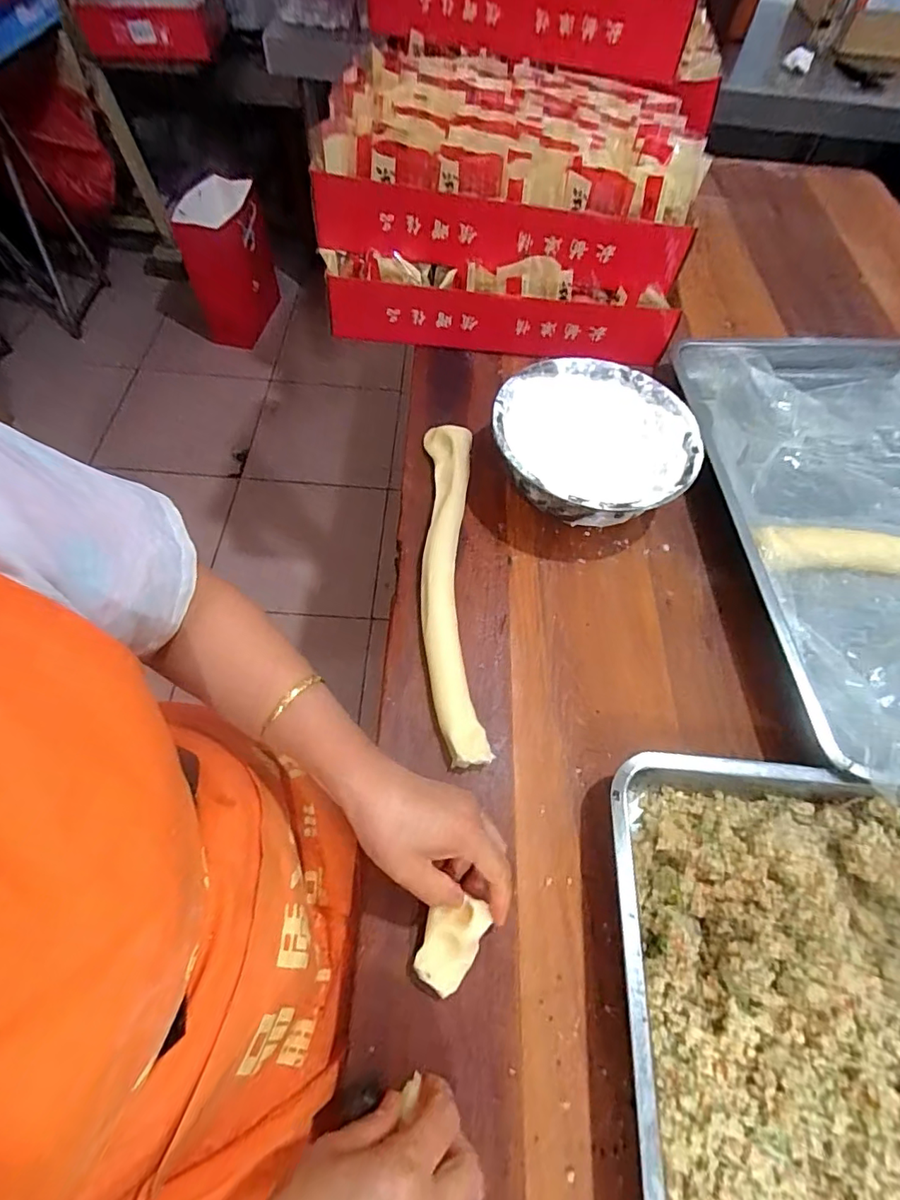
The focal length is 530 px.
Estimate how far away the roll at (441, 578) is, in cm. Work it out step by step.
Edge pixels: (439, 425), (462, 770)
True size ≈ 36.1 cm
Size in pixels = √((462 − 439)² + (770 − 425)²) = 346 px
Distance = focal length × true size ÷ size in pixels = 530 × 36.1 ÷ 346 = 55.3 cm
